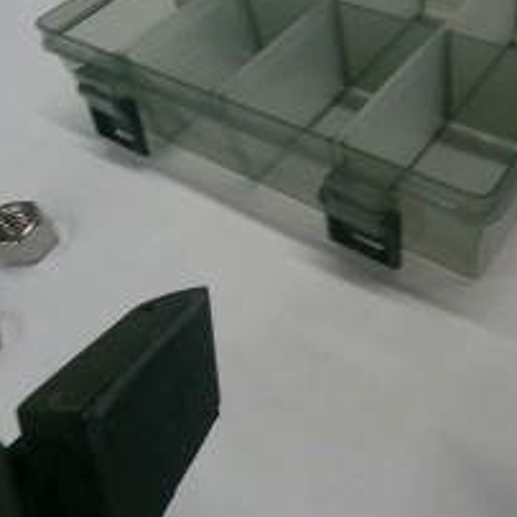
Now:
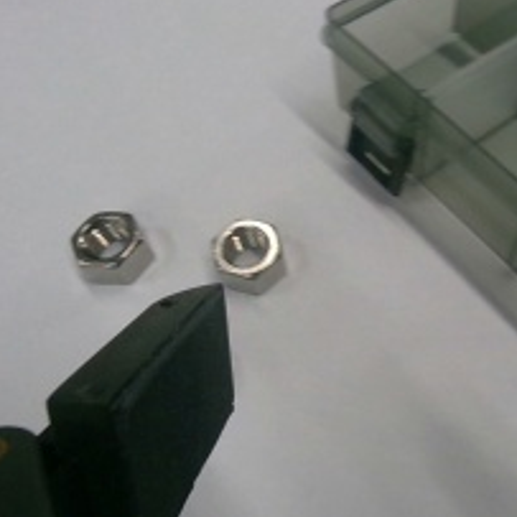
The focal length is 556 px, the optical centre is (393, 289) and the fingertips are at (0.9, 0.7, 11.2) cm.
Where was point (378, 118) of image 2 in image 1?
[97, 90]
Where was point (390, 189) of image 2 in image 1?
[141, 152]
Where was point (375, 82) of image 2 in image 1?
[88, 63]
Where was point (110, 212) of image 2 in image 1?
out of view
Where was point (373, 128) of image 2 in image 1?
[98, 101]
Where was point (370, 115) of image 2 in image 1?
[93, 91]
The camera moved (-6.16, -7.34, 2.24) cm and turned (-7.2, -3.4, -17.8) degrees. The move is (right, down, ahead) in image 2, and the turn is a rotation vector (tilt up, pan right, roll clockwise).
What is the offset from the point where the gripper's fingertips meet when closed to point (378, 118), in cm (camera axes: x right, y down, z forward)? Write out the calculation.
Same point in image 1: (97, 90)
Lens distortion: small
With the camera's turn undone = (97, 90) rotated by (7.2, 3.4, 17.8) degrees = (208, -67)
Shift in y = -67 − 118 = -185 px
Pixels from centre = -67 − 289 = -356 px
Depth = (focal length × move down − pixels from centre × move ahead) / shift = (556 × (-7.34) − (-356) × 2.24) / (-185) = (-4081.04 − (-797.44)) / (-185) = -3283.6 / (-185) = 17.7 cm
Right of the camera = (x − centre x) × depth / focal length = (378 − 393) × 17.7 / 556 = -0.5 cm
Down from the camera = (y − centre y) × depth / focal length = (118 − 289) × 17.7 / 556 = -5.4 cm
Offset = (right, down, depth) − fingertips = (-0.5, -5.4, 17.7) − (0.9, 0.7, 11.2) = (-1.4, -6.1, 6.5) cm
Between the fingers? no
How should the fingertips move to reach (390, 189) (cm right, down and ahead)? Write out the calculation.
Same point in image 1: (141, 152)
Lens distortion: small
With the camera's turn undone = (141, 152) rotated by (7.2, 3.4, 17.8) degrees = (234, 12)
Shift in y = 12 − 189 = -177 px
Pixels from centre = 12 − 289 = -277 px
Depth = (focal length × move down − pixels from centre × move ahead) / shift = (556 × (-7.34) − (-277) × 2.24) / (-177) = (-4081.04 − (-620.48)) / (-177) = -3460.56 / (-177) = 19.6 cm
Right of the camera = (x − centre x) × depth / focal length = (390 − 393) × 19.6 / 556 = -0.1 cm
Down from the camera = (y − centre y) × depth / focal length = (189 − 289) × 19.6 / 556 = -3.5 cm
Offset = (right, down, depth) − fingertips = (-0.1, -3.5, 19.6) − (0.9, 0.7, 11.2) = (-1.0, -4.2, 8.4) cm
Between the fingers? no
